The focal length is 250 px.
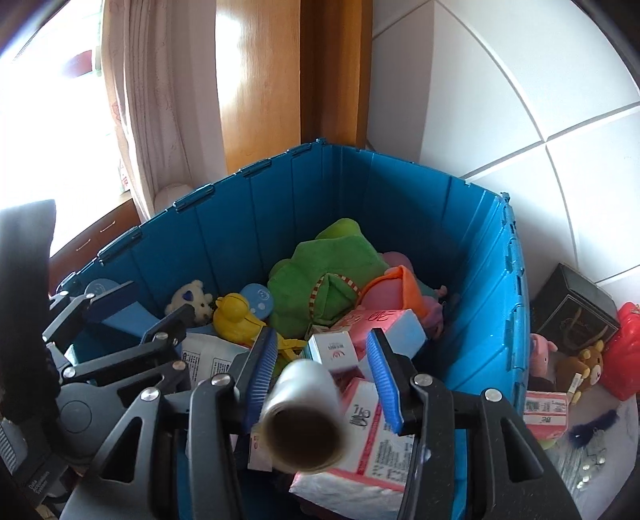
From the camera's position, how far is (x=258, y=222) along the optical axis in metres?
0.39

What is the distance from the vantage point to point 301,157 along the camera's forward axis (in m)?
0.43

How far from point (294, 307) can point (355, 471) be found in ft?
0.94

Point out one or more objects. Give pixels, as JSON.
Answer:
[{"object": "smooth white roll", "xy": [304, 416]}]

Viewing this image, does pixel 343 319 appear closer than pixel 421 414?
No

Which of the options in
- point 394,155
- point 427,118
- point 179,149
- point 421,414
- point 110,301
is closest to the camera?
point 421,414

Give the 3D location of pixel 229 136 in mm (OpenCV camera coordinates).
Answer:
(-267, -399, 615)

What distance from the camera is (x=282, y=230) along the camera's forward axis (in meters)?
0.45

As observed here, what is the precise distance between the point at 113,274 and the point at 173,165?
1.12 meters

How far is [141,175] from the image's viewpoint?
76.9 centimetres

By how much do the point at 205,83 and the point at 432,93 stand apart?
90.9cm

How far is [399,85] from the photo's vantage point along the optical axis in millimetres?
434

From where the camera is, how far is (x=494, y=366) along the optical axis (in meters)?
0.14

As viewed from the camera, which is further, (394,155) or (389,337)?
(394,155)

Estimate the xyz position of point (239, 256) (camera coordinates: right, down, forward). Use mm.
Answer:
(-130, -24, 383)

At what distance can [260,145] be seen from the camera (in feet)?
1.90

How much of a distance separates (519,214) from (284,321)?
0.59 metres

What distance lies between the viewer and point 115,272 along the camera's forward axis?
211mm
